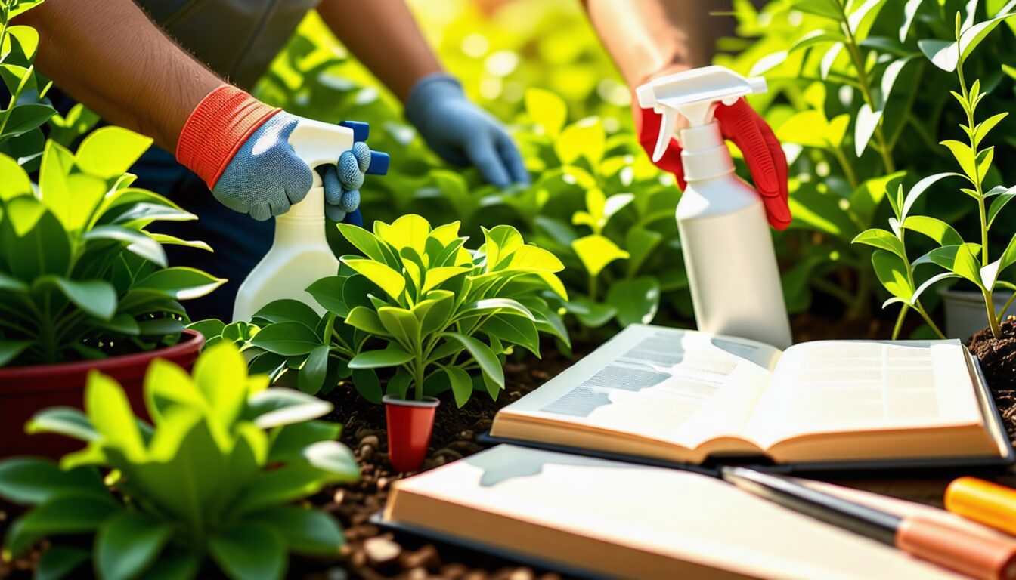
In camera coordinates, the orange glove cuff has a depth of 37.8 inches.
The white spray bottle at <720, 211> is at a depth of 39.3 inches.
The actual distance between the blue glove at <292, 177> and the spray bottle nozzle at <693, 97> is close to 12.7 inches.
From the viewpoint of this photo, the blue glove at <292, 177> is 36.9 inches away.
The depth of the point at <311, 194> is 37.8 inches.
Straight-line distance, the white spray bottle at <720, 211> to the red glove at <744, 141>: 3.1 inches.
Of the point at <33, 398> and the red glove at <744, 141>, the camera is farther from the red glove at <744, 141>.
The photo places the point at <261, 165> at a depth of 36.9 inches.
